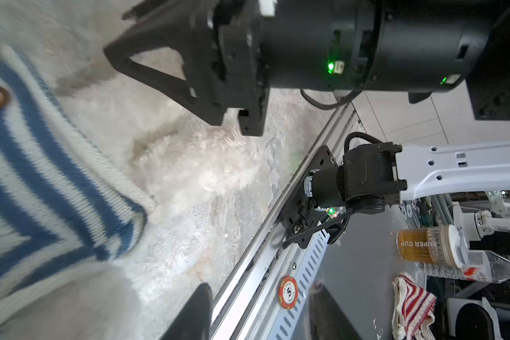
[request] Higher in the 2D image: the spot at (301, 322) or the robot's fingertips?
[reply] the robot's fingertips
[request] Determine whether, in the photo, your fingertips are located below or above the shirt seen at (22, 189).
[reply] below
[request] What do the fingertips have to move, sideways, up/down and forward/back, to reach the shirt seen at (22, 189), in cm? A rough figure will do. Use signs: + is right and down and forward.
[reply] [-12, -2, +4]
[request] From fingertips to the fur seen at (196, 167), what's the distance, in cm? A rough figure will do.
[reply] 12
